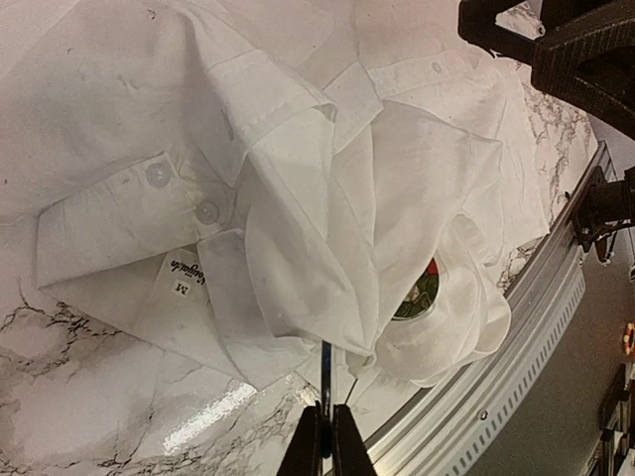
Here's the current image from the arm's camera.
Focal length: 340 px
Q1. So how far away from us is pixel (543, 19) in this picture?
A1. 0.104 metres

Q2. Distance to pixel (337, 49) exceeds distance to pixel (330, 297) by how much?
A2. 0.142 metres

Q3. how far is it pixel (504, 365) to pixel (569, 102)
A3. 0.296 metres

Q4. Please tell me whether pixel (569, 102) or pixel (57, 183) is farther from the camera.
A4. pixel (57, 183)

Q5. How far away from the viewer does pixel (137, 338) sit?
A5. 0.169 metres

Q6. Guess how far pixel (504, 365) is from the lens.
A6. 0.294 metres

